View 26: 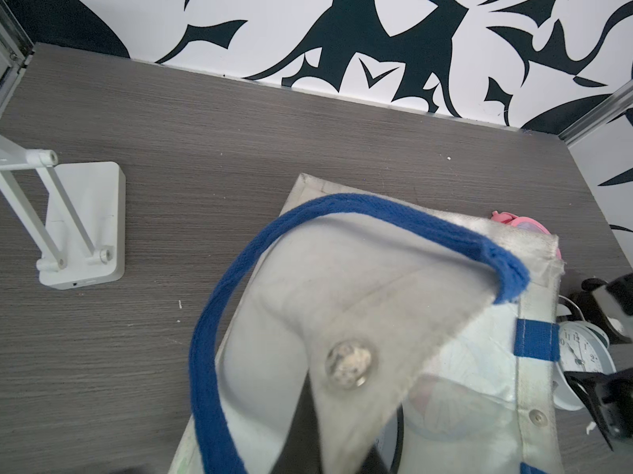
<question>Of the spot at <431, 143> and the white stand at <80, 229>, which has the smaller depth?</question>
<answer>The white stand at <80, 229></answer>
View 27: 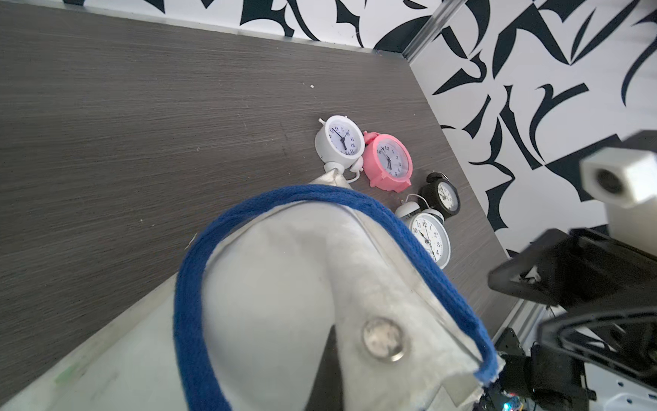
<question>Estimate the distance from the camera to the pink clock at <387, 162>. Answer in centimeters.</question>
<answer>51.5 centimeters</answer>
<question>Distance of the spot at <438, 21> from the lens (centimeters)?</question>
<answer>69.5 centimeters</answer>
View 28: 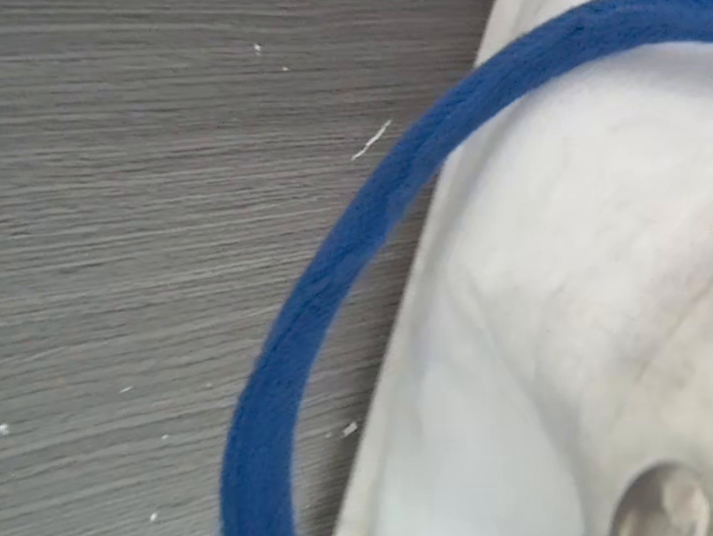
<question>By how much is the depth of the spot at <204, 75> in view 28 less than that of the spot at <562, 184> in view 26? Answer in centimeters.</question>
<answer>30.5 centimeters</answer>
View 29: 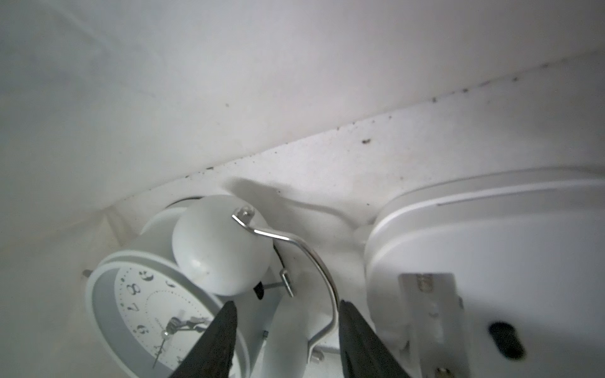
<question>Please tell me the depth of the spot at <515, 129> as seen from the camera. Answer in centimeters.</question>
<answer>7.2 centimeters</answer>
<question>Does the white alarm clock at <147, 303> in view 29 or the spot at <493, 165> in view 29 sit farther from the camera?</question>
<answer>The white alarm clock at <147, 303> in view 29</answer>
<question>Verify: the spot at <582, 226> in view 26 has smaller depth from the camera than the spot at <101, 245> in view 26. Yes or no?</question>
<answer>No</answer>
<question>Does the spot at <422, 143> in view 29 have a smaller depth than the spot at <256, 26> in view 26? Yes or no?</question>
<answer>Yes</answer>
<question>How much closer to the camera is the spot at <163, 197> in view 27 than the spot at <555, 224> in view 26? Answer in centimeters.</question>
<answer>21.6 centimeters</answer>
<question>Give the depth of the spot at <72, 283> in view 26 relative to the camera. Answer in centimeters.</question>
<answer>29.5 centimeters</answer>
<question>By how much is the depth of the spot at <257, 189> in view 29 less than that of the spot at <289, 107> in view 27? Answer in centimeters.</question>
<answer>37.0 centimeters</answer>
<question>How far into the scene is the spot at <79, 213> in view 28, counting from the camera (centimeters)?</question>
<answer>30.7 centimeters</answer>
